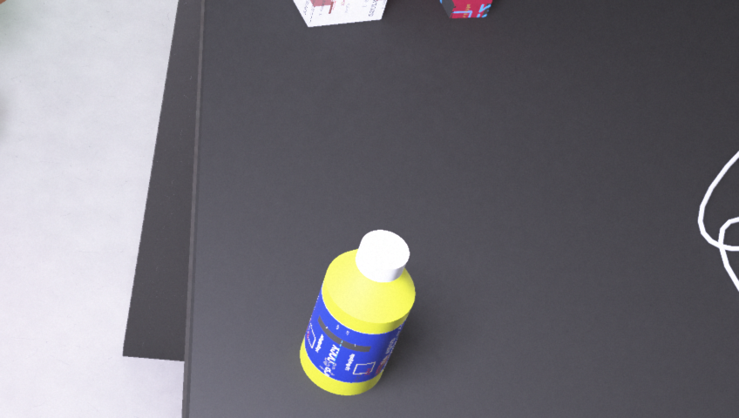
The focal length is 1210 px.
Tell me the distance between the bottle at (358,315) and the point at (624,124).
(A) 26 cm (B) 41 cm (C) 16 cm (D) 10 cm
(B) 41 cm

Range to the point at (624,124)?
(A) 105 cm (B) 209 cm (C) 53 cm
(A) 105 cm

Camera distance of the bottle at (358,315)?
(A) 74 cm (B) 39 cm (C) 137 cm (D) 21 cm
(A) 74 cm

